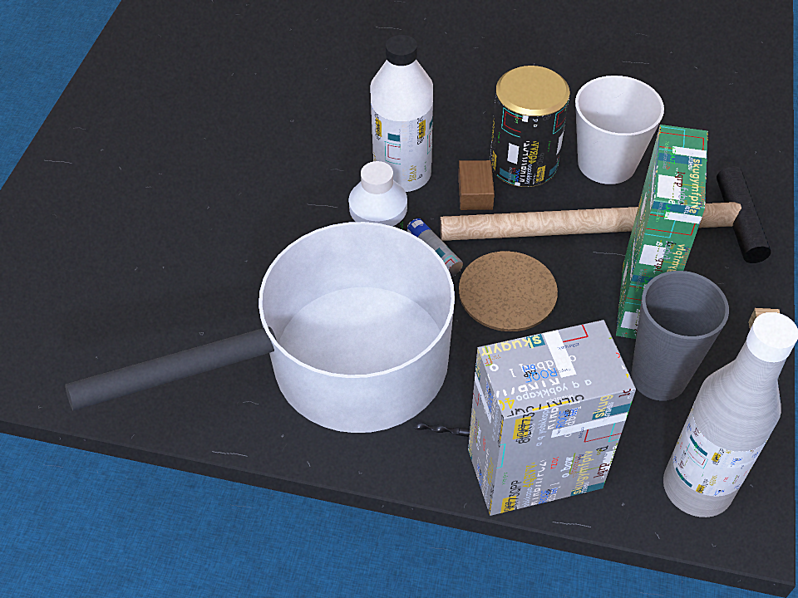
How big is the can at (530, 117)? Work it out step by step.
True size ≈ 12.5 cm
Endpoints: (524, 186), (535, 66)
Size in the image = sqrt((535 - 524)^2 + (186 - 66)^2) = 121 px
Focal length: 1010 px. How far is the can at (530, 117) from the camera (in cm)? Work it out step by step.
Depth = focal length * true size / size in the image = 1010 * 12.5 / 121 = 104.3 cm
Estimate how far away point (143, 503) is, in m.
1.790
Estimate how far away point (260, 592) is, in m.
1.691
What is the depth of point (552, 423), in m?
0.749
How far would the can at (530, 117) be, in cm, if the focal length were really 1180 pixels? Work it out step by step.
Depth = focal length * true size / size in the image = 1180 * 12.5 / 121 = 121.9 cm
